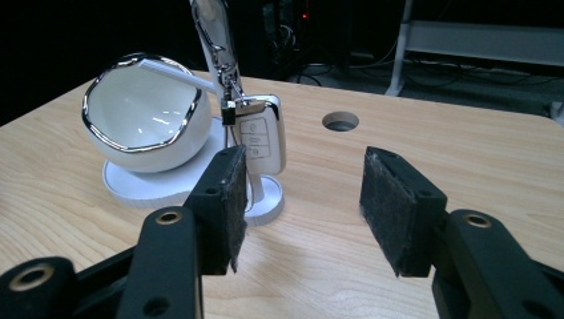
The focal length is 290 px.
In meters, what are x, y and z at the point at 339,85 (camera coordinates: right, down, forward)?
(0.350, -0.441, 1.734)

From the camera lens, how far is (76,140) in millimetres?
443

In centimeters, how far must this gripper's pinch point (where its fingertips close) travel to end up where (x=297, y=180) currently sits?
21.1

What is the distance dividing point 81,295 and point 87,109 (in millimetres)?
301

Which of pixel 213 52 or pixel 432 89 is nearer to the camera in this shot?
pixel 213 52

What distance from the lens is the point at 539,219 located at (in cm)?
25.3

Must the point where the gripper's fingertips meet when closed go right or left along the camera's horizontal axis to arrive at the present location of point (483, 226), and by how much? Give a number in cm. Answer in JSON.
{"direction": "right", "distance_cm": 3.7}

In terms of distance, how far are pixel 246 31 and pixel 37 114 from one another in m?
1.162

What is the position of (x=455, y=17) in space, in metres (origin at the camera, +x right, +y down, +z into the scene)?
(0.875, -0.711, 1.442)

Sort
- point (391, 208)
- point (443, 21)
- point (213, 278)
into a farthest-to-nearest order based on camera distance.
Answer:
point (443, 21) > point (213, 278) > point (391, 208)

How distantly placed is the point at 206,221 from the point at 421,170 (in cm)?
29.1

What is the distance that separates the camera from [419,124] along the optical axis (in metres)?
0.372

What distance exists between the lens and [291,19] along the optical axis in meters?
1.792

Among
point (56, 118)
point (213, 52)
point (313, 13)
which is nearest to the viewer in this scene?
point (213, 52)

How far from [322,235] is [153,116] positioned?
0.258m

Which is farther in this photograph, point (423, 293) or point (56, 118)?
point (56, 118)

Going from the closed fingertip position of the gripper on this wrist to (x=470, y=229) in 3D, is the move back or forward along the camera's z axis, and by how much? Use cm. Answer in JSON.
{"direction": "back", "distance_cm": 4.8}

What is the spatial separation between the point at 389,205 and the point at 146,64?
0.177 meters

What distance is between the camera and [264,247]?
264 mm

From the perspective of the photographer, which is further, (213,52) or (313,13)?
(313,13)

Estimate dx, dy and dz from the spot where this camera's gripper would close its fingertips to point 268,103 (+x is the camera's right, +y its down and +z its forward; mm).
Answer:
(-18, -45, 83)

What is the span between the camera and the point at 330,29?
1.627 m

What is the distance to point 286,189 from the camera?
1.031ft

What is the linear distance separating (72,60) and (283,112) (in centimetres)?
102.8

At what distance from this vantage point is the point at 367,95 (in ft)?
1.445

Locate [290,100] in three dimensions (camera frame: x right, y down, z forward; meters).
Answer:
(0.014, -0.093, 0.456)

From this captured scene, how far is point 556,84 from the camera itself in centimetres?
151.9
